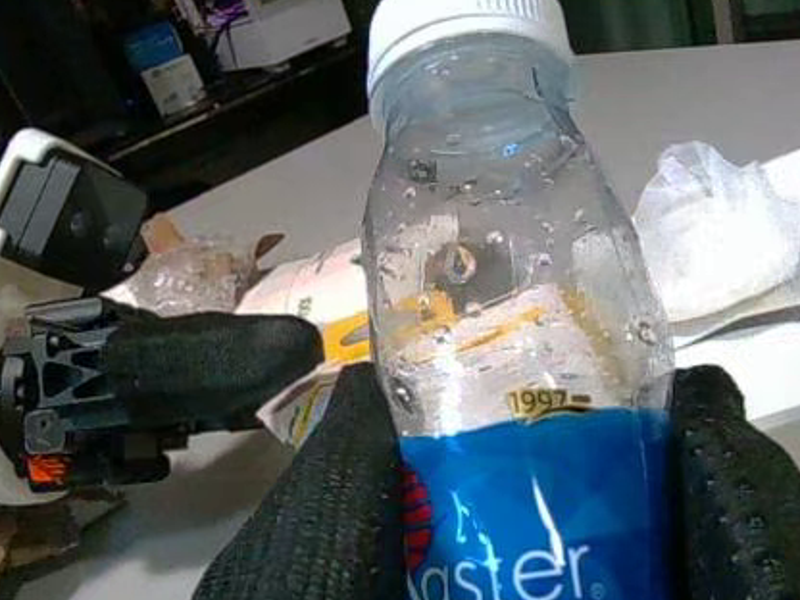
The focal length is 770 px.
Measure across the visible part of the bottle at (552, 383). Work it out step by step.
Real size: about 3.2 cm
Endpoints: (383, 392), (671, 377)
Size in the image = sqrt((671 - 383)^2 + (392 - 377)^2) = 288 px
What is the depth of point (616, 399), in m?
0.08
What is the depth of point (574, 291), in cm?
8.5
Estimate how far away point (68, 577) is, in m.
0.25
